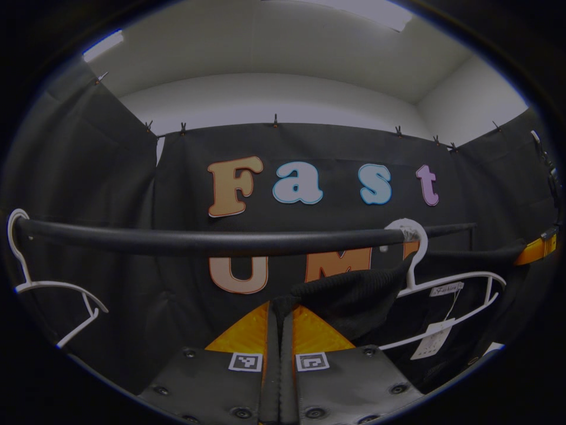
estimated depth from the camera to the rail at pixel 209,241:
0.112 m
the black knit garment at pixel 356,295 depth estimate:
0.135 m
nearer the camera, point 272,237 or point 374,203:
point 272,237
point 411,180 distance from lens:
0.827 m
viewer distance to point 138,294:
0.560 m
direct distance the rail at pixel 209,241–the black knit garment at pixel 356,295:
0.124 m
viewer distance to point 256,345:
0.079 m
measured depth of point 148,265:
0.674 m
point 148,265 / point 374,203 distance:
1.125 m
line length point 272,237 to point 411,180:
1.001 m
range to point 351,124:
1.065 m
